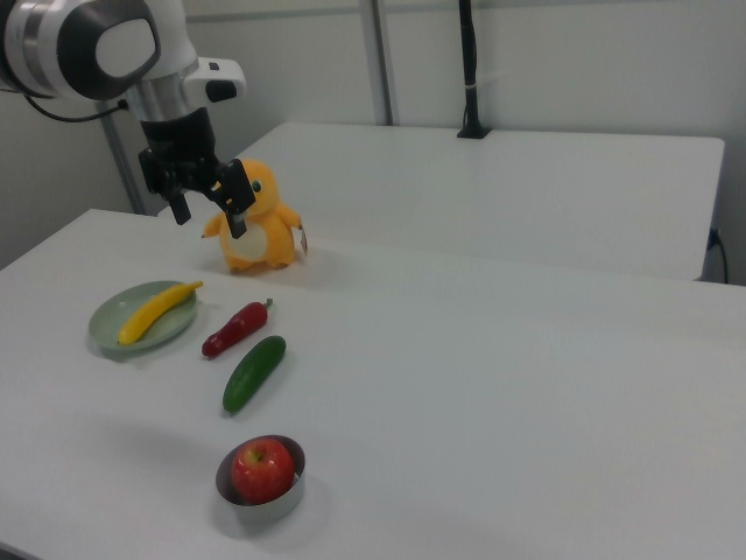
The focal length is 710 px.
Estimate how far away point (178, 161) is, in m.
0.803
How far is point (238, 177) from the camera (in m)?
0.825
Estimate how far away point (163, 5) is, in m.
0.707
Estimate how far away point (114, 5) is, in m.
0.656
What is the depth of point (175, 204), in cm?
90.1
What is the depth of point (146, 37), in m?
0.682
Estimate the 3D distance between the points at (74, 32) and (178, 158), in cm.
19.6
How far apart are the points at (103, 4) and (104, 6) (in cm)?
0.3
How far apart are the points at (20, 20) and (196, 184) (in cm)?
25.3
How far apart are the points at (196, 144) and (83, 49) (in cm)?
18.4
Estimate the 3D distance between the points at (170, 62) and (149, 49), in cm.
4.9
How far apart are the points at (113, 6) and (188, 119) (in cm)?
15.8
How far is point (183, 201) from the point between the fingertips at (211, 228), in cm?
5.2
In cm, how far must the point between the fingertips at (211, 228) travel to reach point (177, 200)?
5.6
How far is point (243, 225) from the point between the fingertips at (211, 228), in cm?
5.6
